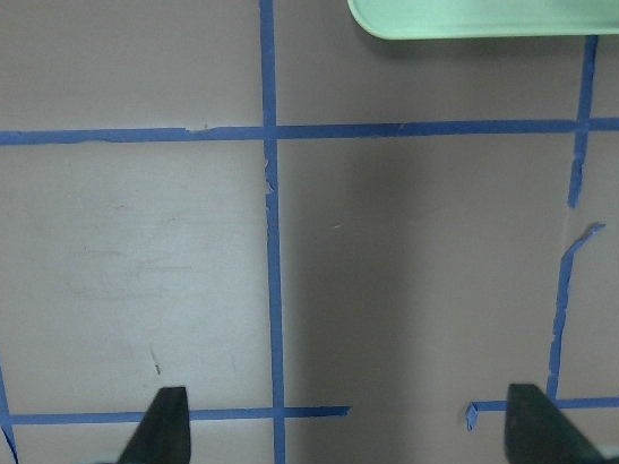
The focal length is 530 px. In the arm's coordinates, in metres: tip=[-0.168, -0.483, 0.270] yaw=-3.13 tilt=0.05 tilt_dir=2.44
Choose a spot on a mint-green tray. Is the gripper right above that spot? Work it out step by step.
Mint-green tray: pixel (393, 19)
Where the gripper would land: (317, 237)
Error right in the image ≈ 0.057 m
Error up in the image ≈ 0.159 m
Image right, in the arm's axes = (cos(yaw), sin(yaw)) = (cos(-3.13), sin(-3.13)) = (-1.000, -0.012)
Image up, in the arm's axes = (-sin(yaw), cos(yaw)) = (0.012, -1.000)
Move = error right * image right + error up * image up = 0.057 * (-1.000, -0.012) + 0.159 * (0.012, -1.000) = (-0.055, -0.160) m
Goal = tip + move = (-0.168, -0.483) + (-0.055, -0.160) = (-0.223, -0.643) m
Length of the move = sqrt((-0.055)^2 + (-0.160)^2) = 0.169 m
Lined up (within 0.02 m)? 0.169 >= 0.02, so no
